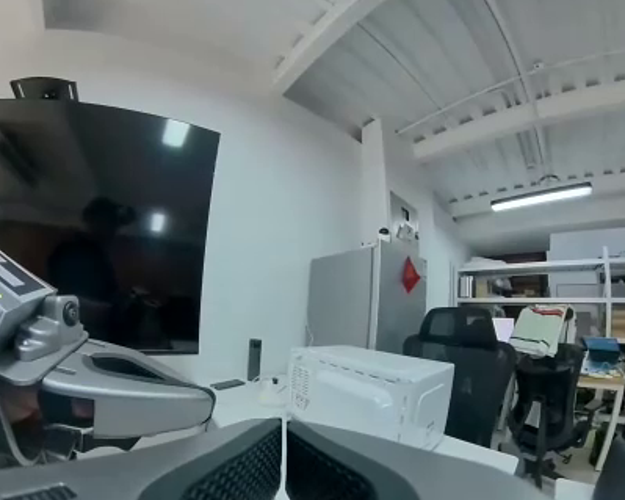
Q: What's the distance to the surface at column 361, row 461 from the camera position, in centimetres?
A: Close to 5.4 cm.
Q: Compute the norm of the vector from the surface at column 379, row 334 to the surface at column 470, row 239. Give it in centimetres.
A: Looks like 323.6 cm.
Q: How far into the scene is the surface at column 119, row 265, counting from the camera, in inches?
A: Depth: 19.2 in.
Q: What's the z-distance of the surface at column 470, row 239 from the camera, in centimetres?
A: 340.6 cm, roughly.
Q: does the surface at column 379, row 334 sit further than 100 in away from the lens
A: no
